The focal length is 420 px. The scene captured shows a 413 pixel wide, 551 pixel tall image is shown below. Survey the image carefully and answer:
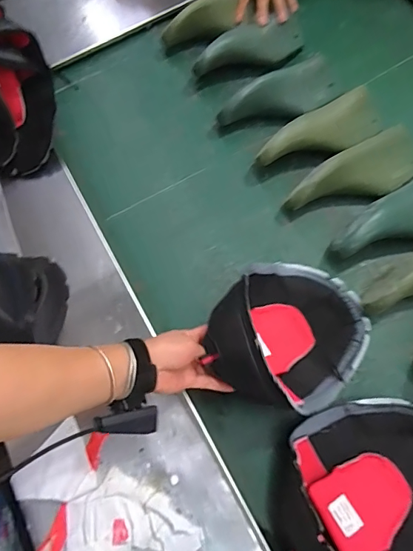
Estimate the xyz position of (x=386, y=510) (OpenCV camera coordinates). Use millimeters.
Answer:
(211, 267, 575)

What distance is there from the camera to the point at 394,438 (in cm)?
60.4

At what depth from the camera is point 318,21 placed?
2.664 feet

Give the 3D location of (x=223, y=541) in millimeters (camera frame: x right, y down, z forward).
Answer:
(17, 306, 575)

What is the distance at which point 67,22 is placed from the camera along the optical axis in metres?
0.765

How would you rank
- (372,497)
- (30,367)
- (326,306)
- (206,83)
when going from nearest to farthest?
(30,367) < (372,497) < (326,306) < (206,83)

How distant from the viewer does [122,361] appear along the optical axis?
49.3cm

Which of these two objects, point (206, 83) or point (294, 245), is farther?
point (206, 83)

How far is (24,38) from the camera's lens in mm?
594

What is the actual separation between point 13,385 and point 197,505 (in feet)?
1.004

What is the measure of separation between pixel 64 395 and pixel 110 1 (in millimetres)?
791

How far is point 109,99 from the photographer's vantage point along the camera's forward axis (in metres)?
0.756

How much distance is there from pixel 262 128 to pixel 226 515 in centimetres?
58.4

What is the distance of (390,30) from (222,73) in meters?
0.364

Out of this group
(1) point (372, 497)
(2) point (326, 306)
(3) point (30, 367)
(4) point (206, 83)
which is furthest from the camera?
(4) point (206, 83)

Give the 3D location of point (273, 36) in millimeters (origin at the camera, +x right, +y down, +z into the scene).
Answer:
(130, -465, 747)

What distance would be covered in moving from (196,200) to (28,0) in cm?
58.5

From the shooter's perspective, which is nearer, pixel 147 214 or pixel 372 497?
pixel 372 497

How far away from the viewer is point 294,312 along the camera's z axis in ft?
2.035

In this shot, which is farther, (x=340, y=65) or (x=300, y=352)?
(x=340, y=65)

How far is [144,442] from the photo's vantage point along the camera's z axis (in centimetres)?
59.6

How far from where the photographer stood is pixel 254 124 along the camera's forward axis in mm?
737

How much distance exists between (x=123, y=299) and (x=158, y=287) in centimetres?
8.0
